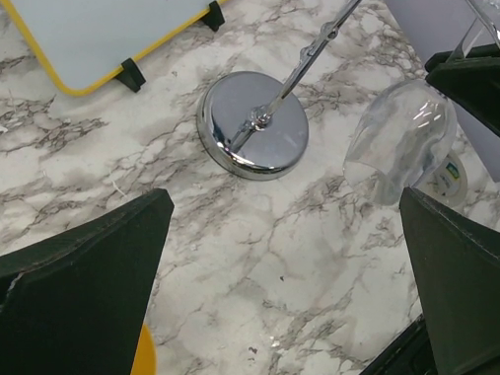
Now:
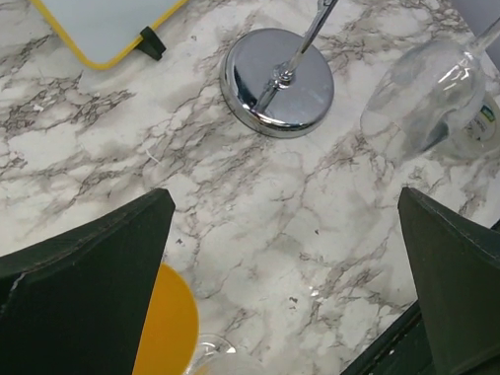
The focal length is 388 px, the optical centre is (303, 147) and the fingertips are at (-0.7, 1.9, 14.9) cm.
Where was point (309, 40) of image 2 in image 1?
[290, 87]
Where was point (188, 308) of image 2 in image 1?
[148, 354]
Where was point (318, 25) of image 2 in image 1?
[300, 73]
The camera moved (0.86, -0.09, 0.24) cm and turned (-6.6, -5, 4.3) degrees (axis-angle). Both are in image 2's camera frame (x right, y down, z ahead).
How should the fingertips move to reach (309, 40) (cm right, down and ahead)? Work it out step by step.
Match in image 1: (290, 87)
Lens distortion: small
Corrected for the turn = (290, 87) rotated by (6.6, 5, -4.3) degrees = (318, 40)
Disparity in x = 318 - 309 = 9 px, too small to triangulate
Depth: about 36.1 cm
Right of the camera = (x - centre x) * depth / focal length = (309 - 303) * 36.1 / 388 = 0.6 cm
Down from the camera = (y - centre y) * depth / focal length = (40 - 147) * 36.1 / 388 = -10.0 cm
From the fingertips = (right, down, depth) - fingertips = (0.6, -10.0, 36.1) - (-0.7, 1.9, 14.9) = (1.3, -11.9, 21.2) cm
Would closing now pinch that exact spot? no
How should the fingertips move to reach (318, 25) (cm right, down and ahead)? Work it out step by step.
Match in image 1: (300, 73)
Lens distortion: small
Corrected for the turn = (300, 73) rotated by (6.6, 5, -4.3) degrees = (327, 24)
Disparity in x = 327 - 318 = 9 px, too small to triangulate
Depth: about 35.5 cm
Right of the camera = (x - centre x) * depth / focal length = (318 - 303) * 35.5 / 388 = 1.4 cm
Down from the camera = (y - centre y) * depth / focal length = (25 - 147) * 35.5 / 388 = -11.2 cm
From the fingertips = (right, down, depth) - fingertips = (1.4, -11.2, 35.5) - (-0.7, 1.9, 14.9) = (2.1, -13.1, 20.6) cm
Would closing now pinch that exact spot? no
